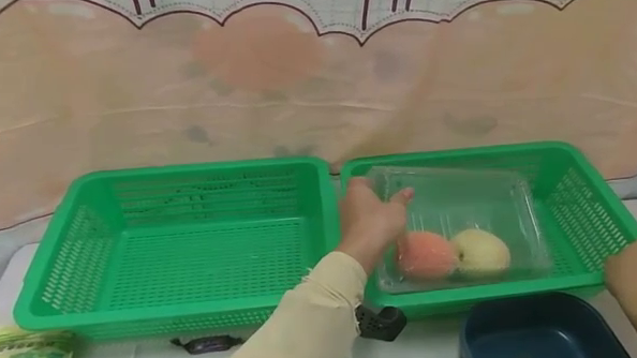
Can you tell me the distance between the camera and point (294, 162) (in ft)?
2.389

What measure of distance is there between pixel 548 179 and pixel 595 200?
0.095 meters

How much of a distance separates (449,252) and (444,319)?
9.3cm

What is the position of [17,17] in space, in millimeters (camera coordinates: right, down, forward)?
(-293, -174, 531)

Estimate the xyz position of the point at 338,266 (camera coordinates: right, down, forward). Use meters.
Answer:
(0.019, 0.086, 0.453)

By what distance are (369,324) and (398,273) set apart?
110 millimetres

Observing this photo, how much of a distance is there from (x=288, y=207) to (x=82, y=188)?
0.274 m

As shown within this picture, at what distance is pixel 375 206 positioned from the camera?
1.700 ft

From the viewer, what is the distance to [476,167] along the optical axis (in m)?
0.725

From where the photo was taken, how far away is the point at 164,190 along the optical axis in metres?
0.748

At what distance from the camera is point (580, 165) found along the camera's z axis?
0.683 meters

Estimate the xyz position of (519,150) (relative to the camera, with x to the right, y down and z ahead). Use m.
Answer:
(0.283, -0.044, 0.700)

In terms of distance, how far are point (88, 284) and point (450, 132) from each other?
20.83 inches

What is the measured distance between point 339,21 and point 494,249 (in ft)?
1.097

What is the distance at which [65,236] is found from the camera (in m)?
0.658

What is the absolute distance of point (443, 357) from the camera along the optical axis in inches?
23.23

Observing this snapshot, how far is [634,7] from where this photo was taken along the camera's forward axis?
0.551 meters

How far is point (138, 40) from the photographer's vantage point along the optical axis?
22.70 inches
